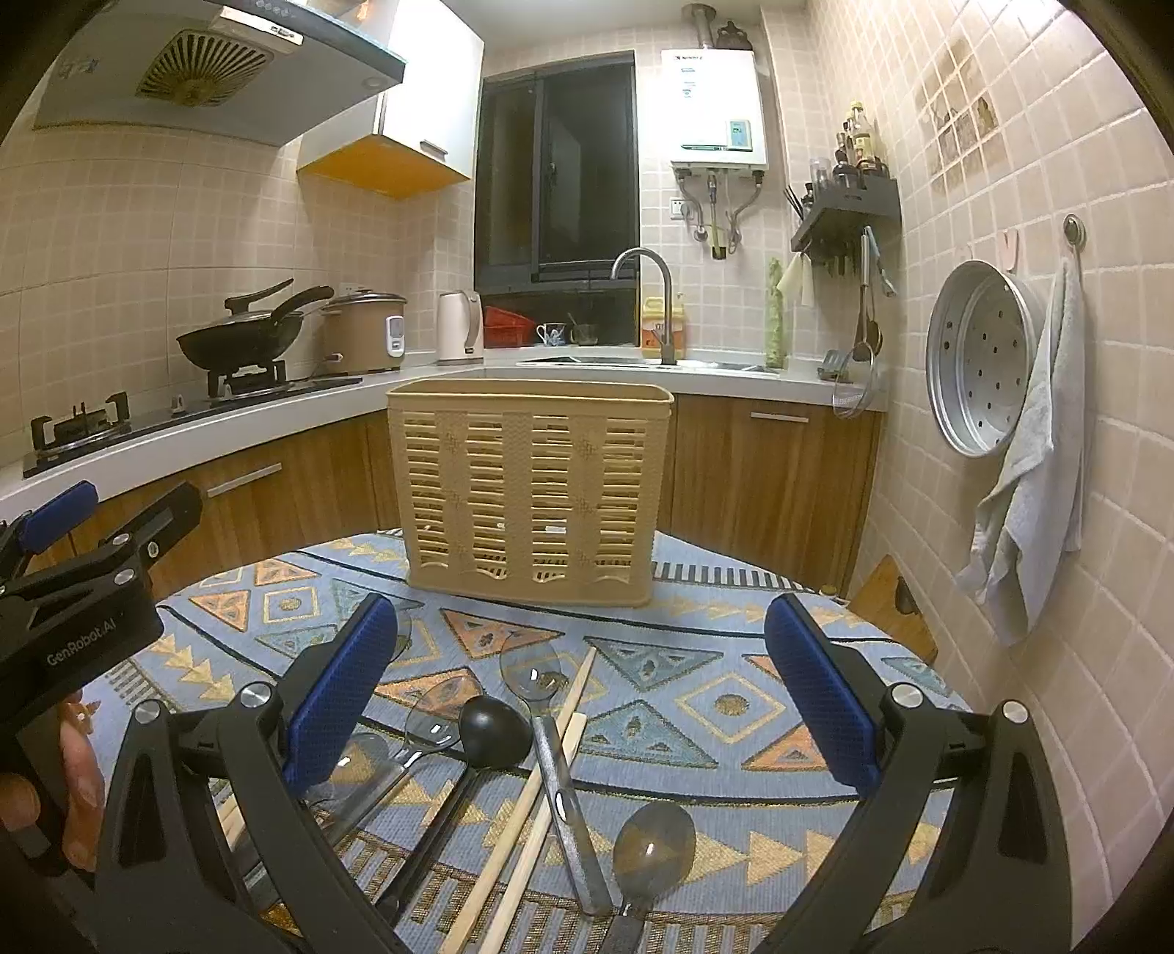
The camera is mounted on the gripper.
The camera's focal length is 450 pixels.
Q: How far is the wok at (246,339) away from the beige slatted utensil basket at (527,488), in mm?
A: 797 millimetres
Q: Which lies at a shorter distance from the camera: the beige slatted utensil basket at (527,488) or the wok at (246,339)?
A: The beige slatted utensil basket
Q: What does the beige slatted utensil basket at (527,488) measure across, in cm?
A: 18.1 centimetres
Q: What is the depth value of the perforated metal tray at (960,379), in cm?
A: 50.8 centimetres
